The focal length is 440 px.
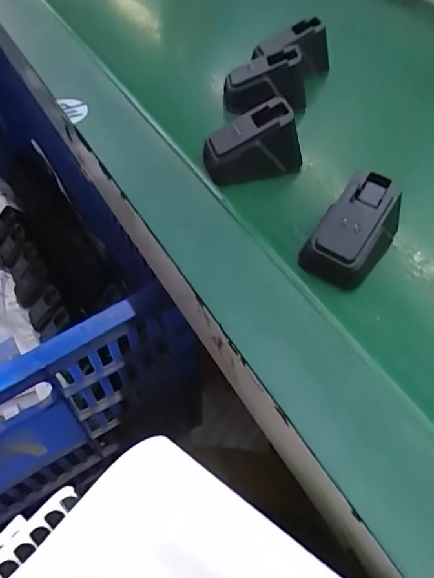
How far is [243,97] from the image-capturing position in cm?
36.8

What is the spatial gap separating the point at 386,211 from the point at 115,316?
21.3 centimetres

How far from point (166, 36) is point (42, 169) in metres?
0.424

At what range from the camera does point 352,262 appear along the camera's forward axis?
0.839 ft

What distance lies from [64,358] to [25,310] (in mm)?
323

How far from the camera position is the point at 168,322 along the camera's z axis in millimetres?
436

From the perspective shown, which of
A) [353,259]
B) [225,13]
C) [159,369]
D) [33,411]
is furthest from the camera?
[225,13]

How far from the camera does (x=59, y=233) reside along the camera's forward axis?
0.689 metres

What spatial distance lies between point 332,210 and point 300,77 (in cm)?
15.4

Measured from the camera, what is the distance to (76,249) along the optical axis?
69.3 cm

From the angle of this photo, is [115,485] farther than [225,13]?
No

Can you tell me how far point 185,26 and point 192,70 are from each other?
154 millimetres

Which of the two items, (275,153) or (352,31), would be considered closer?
(275,153)

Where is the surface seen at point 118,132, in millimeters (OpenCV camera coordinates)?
(-83, -132, 374)

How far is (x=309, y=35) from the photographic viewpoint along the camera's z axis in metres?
0.390

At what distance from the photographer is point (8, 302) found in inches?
25.25

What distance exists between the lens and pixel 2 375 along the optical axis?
1.067 ft

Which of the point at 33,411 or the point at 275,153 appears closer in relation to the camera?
the point at 275,153

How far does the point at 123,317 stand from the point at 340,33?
478 millimetres

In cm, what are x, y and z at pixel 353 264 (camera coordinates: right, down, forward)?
(7.9, -1.4, 25.6)

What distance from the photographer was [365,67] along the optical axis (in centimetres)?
61.9

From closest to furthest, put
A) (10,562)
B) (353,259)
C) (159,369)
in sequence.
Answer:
(10,562), (353,259), (159,369)

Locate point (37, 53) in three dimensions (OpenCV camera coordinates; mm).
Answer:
(-301, -393, 741)
